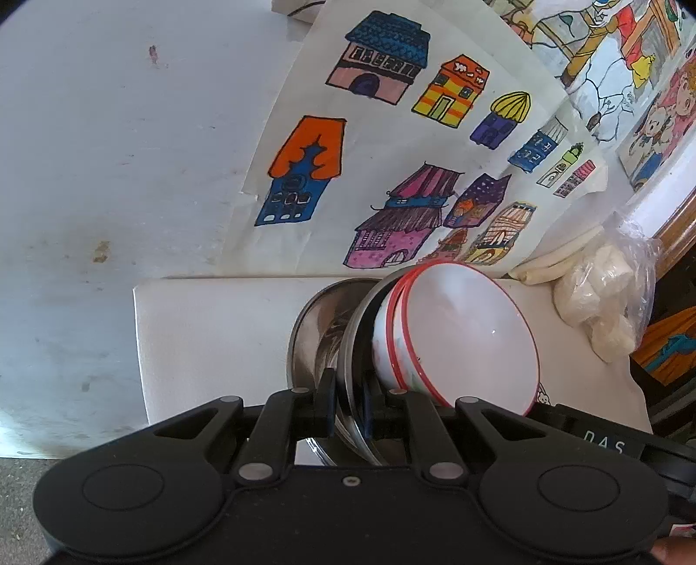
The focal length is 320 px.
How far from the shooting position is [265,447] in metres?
0.068

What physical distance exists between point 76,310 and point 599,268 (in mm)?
605

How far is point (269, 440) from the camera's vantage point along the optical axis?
2.79 inches

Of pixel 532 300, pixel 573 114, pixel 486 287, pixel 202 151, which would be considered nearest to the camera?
pixel 202 151

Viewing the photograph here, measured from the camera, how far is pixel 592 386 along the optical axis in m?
0.380

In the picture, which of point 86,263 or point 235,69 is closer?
point 235,69

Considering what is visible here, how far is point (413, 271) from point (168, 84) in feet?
0.477

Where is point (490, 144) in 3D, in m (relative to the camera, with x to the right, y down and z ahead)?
(0.102, -0.114, 0.204)

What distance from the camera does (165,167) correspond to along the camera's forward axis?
0.136 meters

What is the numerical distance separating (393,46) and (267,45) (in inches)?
2.40

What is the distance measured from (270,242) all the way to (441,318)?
123 mm

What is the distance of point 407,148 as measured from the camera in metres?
0.186

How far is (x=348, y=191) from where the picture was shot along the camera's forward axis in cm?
20.2

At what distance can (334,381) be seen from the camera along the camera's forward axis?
0.423 feet

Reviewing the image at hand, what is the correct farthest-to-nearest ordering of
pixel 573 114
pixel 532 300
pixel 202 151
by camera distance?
pixel 532 300, pixel 573 114, pixel 202 151

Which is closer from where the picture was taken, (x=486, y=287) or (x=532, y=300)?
(x=486, y=287)

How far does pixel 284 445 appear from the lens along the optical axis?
2.73 inches

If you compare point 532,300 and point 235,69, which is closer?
point 235,69

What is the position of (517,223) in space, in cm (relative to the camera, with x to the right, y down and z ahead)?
(18.4, -8.5, 32.2)

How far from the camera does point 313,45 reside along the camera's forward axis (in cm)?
11.2

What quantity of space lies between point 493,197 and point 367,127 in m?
0.155

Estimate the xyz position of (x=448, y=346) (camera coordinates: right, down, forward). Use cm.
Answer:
(5.0, 2.4, 16.1)

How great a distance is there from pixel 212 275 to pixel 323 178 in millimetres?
103
